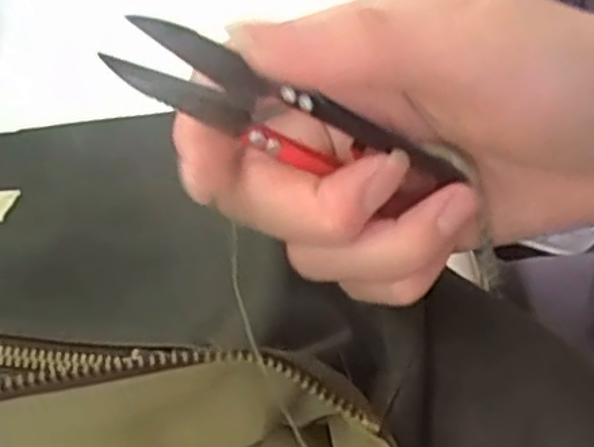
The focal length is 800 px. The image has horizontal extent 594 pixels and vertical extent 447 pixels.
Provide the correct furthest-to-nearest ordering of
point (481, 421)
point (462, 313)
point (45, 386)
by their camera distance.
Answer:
point (462, 313), point (481, 421), point (45, 386)

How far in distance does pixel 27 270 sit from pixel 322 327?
0.098 m

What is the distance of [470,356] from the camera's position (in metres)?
0.249

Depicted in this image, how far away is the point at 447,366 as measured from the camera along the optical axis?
0.247 metres

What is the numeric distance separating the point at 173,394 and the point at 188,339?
0.049 m

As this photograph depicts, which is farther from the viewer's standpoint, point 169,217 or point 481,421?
point 169,217

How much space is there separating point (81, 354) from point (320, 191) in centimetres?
9.2

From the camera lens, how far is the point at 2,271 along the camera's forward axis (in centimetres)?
26.1

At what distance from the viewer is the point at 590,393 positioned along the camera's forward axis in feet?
0.786

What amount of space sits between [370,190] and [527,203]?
0.186ft

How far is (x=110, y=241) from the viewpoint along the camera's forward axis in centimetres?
27.3

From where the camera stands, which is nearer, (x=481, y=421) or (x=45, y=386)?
(x=45, y=386)

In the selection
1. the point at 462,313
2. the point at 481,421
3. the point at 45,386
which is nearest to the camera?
the point at 45,386

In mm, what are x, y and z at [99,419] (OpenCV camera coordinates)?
(-46, 46, 194)

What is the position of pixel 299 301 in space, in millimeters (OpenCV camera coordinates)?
(1, 23, 237)

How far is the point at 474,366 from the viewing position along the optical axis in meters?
0.247

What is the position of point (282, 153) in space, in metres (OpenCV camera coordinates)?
(-0.004, -0.018, 0.203)

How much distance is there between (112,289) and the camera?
10.07 inches

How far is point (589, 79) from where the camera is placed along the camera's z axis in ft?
0.620

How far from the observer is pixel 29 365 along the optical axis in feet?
0.786

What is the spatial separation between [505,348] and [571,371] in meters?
0.021

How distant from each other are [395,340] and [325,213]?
0.059m

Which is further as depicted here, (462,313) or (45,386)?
(462,313)
